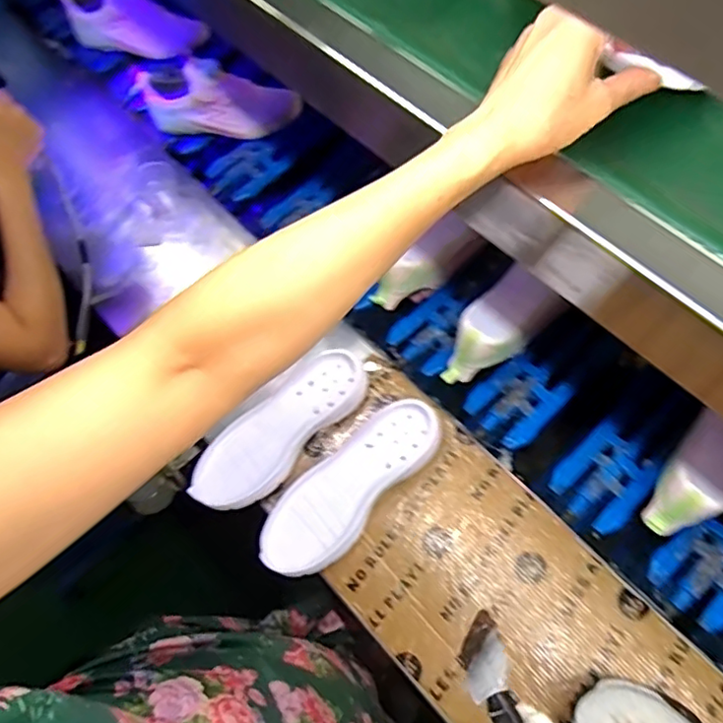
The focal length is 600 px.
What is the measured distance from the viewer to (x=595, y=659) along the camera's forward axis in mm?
610

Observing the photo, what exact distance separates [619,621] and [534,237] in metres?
0.447

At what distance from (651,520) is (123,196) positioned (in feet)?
2.636

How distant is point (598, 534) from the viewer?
693 millimetres

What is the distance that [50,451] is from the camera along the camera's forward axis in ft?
0.903

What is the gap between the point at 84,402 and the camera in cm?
29.0

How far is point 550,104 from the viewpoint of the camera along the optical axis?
1.112 ft

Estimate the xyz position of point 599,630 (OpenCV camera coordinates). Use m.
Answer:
(0.244, 0.276, 0.618)

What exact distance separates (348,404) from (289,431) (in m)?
0.077

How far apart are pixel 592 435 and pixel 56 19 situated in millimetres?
1147

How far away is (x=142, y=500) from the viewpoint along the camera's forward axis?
2.520 feet

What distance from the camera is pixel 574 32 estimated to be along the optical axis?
1.080 ft

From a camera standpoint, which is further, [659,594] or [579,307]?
[579,307]

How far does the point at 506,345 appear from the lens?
0.711m

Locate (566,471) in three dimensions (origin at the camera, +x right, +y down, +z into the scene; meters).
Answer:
(0.248, 0.132, 0.727)

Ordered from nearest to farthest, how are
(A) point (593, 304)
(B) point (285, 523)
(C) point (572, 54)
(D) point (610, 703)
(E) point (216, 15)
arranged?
(C) point (572, 54), (D) point (610, 703), (B) point (285, 523), (A) point (593, 304), (E) point (216, 15)

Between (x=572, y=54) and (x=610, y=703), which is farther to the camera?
(x=610, y=703)

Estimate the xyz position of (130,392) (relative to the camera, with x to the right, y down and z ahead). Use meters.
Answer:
(-0.117, 0.016, 0.306)

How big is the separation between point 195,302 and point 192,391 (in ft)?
0.164

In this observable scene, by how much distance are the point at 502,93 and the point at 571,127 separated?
0.045 metres

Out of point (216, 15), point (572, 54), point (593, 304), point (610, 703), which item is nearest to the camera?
point (572, 54)

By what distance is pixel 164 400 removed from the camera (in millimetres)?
315

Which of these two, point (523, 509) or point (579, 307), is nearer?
point (523, 509)
